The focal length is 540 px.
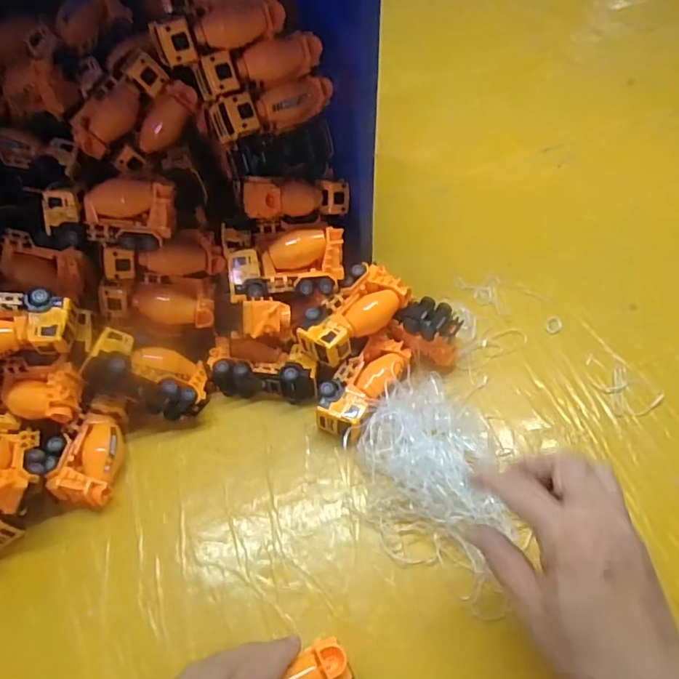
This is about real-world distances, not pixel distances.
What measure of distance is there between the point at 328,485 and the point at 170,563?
137mm

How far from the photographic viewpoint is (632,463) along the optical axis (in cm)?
45.3

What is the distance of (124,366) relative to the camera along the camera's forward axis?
0.437 meters

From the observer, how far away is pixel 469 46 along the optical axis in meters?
0.838

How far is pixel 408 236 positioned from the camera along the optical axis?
616mm

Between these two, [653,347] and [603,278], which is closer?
[653,347]

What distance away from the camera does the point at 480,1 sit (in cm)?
94.6

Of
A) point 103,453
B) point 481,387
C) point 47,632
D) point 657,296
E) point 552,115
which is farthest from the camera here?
point 552,115

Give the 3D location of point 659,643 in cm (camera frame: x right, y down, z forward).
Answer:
(15.9, 15.1, 26.6)

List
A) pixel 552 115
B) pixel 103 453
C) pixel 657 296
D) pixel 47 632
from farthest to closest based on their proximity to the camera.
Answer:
pixel 552 115, pixel 657 296, pixel 103 453, pixel 47 632

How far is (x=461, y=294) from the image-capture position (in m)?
0.564

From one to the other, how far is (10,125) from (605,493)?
0.594m

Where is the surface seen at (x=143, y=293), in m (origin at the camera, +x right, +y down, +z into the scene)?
(-0.179, -0.042, 0.489)

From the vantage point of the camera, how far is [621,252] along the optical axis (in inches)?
23.72

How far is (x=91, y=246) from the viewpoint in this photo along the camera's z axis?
45.6 centimetres

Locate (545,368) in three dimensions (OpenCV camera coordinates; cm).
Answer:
(19.8, 2.8, 51.4)

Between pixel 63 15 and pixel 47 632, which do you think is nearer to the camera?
pixel 47 632

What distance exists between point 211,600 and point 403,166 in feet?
1.737

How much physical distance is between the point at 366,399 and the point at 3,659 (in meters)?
0.329

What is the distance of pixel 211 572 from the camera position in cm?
41.2

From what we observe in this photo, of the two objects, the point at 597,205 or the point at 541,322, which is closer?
the point at 541,322

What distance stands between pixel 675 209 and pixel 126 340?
63.5cm

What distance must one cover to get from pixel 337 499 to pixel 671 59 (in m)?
0.894
